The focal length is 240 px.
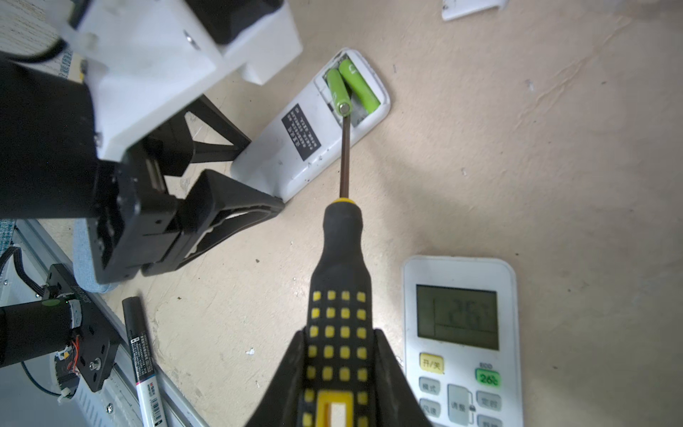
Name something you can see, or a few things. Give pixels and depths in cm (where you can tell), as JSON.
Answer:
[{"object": "remote", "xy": [273, 166], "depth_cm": 17.9}, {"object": "screwdriver", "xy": [342, 266]}]

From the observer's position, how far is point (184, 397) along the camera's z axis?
232 mm

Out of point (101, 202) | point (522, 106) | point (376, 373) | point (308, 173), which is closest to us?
point (376, 373)

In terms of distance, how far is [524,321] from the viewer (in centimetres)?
12.4

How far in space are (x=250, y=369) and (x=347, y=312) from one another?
170 millimetres

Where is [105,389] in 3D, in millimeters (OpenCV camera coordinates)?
(-276, 199, 285)

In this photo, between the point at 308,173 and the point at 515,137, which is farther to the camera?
the point at 308,173

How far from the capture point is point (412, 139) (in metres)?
0.154

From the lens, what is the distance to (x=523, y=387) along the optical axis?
0.123 m

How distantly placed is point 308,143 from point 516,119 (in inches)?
4.88

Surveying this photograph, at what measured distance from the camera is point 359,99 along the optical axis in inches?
6.28

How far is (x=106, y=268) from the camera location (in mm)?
106

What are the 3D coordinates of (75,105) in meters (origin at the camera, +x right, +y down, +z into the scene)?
(-0.100, -0.038, 0.092)

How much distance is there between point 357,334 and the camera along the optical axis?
2.94 inches

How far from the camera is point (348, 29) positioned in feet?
0.583

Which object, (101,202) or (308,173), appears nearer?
(101,202)

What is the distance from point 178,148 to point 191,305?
0.179 m

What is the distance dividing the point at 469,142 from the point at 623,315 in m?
0.102
